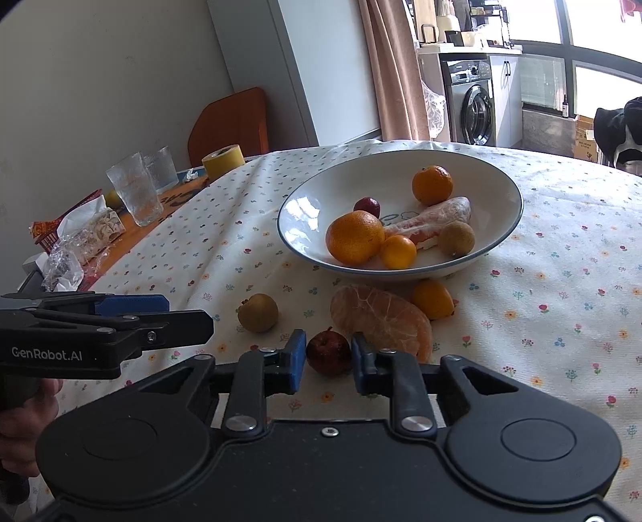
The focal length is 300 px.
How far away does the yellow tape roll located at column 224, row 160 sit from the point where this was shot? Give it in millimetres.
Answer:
512 mm.
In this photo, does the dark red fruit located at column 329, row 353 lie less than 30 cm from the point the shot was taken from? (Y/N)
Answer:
Y
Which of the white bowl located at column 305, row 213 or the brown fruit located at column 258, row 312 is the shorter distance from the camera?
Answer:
The brown fruit, I think.
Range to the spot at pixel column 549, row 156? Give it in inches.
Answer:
13.0 in, roughly.
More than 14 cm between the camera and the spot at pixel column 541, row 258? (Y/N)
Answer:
Y
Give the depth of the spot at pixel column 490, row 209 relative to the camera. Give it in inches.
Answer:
The spot at pixel column 490, row 209 sits about 8.7 in away.
